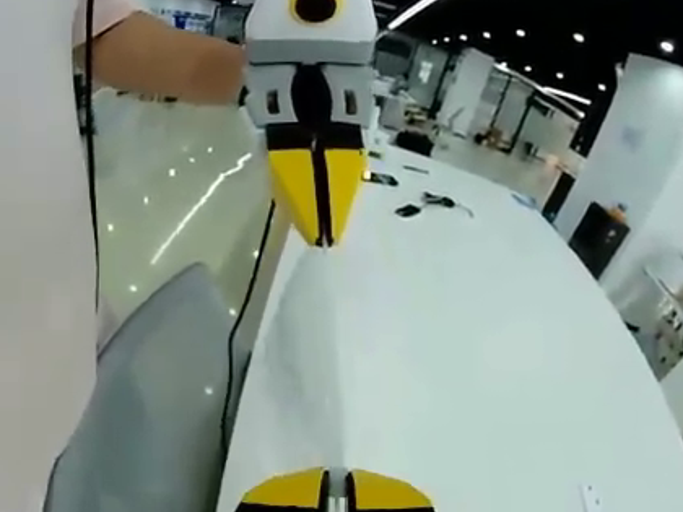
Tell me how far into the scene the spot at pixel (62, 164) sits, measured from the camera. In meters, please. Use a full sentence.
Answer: Relative to the camera, the spot at pixel (62, 164) sits at a depth of 0.167m.
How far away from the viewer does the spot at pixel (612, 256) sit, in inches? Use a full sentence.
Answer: The camera is separated from the spot at pixel (612, 256) by 83.7in.
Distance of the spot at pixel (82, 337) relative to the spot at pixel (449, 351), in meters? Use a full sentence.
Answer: The actual distance between the spot at pixel (449, 351) and the spot at pixel (82, 337) is close to 0.563m.
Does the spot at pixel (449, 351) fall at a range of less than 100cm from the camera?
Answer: yes
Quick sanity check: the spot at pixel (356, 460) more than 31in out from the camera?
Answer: no
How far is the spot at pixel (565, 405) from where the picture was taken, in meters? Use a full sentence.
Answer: The spot at pixel (565, 405) appears at a camera distance of 0.536m.
